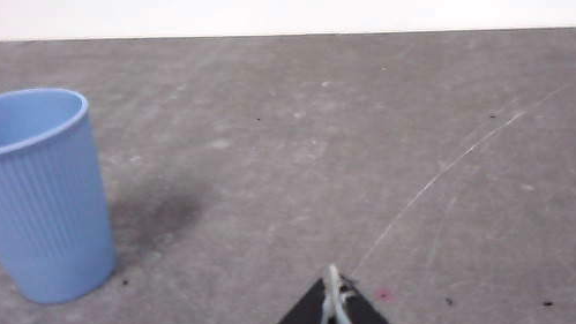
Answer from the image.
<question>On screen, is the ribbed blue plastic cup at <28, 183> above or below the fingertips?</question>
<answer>In the image, the ribbed blue plastic cup at <28, 183> is above the fingertips.</answer>
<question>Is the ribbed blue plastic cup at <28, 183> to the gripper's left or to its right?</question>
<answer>It's left for the ribbed blue plastic cup at <28, 183>.</answer>
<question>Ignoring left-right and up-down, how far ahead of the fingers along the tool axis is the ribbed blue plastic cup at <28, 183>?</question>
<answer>Around 5.0 inches to go.</answer>
